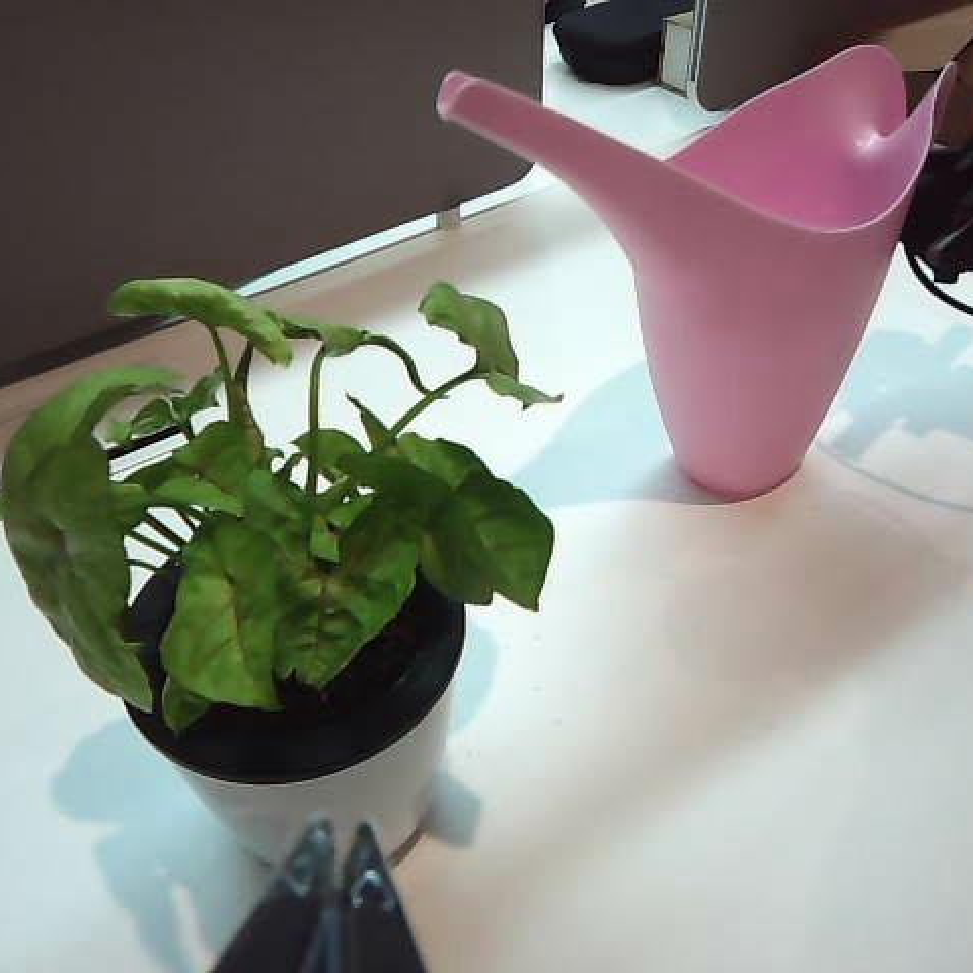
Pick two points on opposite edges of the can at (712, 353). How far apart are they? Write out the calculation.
Physical span ≈ 20.6 cm
Edges: (699, 137), (722, 495)
Apparent span = sqrt((722 - 699)^2 + (495 - 137)^2) = 359 px
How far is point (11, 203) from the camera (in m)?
0.618
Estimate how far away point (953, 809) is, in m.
0.416
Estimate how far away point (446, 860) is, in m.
0.412
